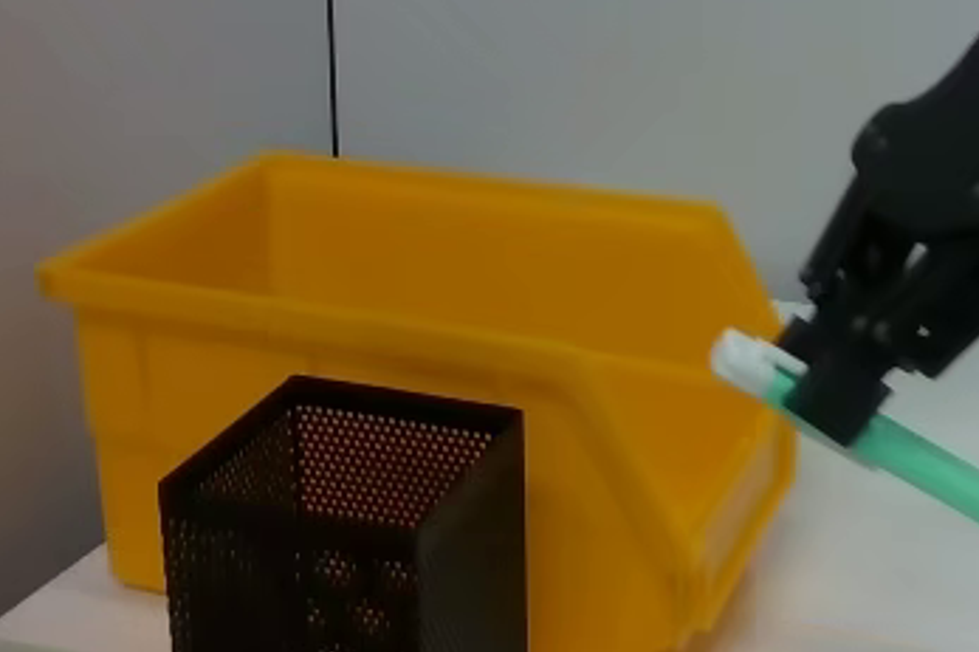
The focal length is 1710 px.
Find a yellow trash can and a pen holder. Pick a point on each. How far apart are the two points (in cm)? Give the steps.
Yellow trash can: pixel (571, 309), depth ≈ 61.5 cm
Pen holder: pixel (345, 529), depth ≈ 40.4 cm
Gap in the image plane ≈ 6.8 cm
Depth gap = 61.5 - 40.4 = 21.1 cm
Straight-line distance = √(gap in the image plane² + depth gap²) = √(6.8² + 21.1²) = 22.2 cm
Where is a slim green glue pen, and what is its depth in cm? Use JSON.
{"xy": [949, 472], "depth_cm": 45.2}
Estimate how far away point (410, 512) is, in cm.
48.2
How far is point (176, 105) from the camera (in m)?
0.74
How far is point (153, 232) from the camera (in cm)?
57.4
